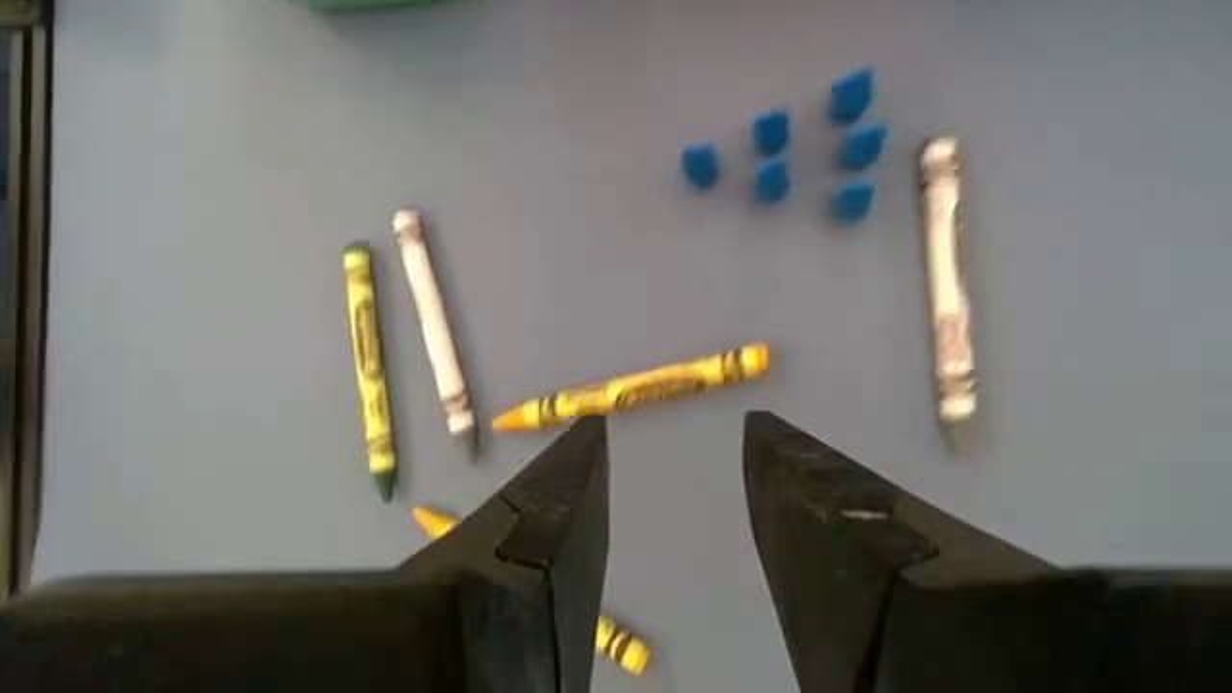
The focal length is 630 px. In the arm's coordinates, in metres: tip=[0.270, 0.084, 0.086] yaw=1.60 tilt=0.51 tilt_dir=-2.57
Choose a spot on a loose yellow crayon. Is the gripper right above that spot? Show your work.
Loose yellow crayon: at (636, 391)
Where the gripper would land: (729, 425)
Offset right in the image ≈ -0.028 m
Offset up in the image ≈ 0.010 m
Image right, in the arm's axes = (cos(yaw), sin(yaw)) = (cos(1.60), sin(1.60)) = (-0.029, 1.000)
Image up, in the arm's axes = (-sin(yaw), cos(yaw)) = (-1.000, -0.029)
Move = offset right × image right + offset up × image up = -0.028 × (-0.029, 1.000) + 0.010 × (-1.000, -0.029) = (-0.009, -0.028) m
Goal = tip + move = (0.270, 0.084) + (-0.009, -0.028) = (0.261, 0.056) m
Distance to move = √((-0.009)² + (-0.028)²) = 0.029 m
Lined up (within 0.02 m)? 0.029 ≥ 0.02, so no
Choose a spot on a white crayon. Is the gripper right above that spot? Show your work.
White crayon: at (946, 280)
Where the gripper would land: (729, 425)
Offset right in the image ≈ 0.061 m
Offset up in the image ≈ 0.041 m
Image right, in the arm's axes = (cos(yaw), sin(yaw)) = (cos(1.60), sin(1.60)) = (-0.029, 1.000)
Image up, in the arm's axes = (-sin(yaw), cos(yaw)) = (-1.000, -0.029)
Move = offset right × image right + offset up × image up = 0.061 × (-0.029, 1.000) + 0.041 × (-1.000, -0.029) = (-0.043, 0.060) m
Goal = tip + move = (0.270, 0.084) + (-0.043, 0.060) = (0.227, 0.144) m
Distance to move = √((-0.043)² + 0.060²) = 0.074 m
Lined up (within 0.02 m)? 0.074 ≥ 0.02, so no
